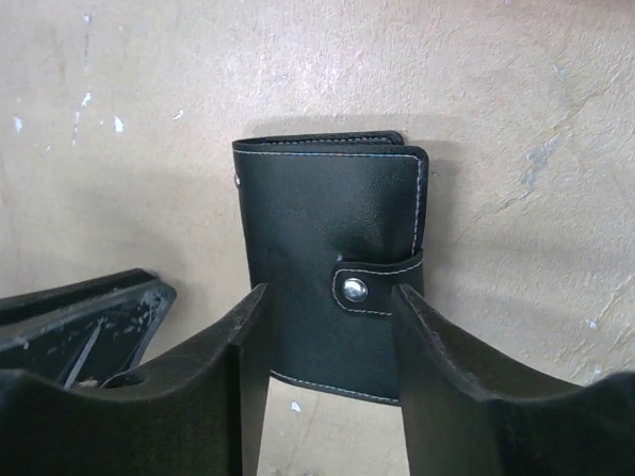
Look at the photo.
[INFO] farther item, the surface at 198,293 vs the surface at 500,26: surface at 198,293
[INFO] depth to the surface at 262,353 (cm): 12.1
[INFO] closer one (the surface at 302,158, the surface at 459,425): surface at 459,425
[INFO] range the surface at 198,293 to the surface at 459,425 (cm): 19.1
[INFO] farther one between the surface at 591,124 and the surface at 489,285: surface at 489,285
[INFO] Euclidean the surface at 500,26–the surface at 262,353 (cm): 12.7
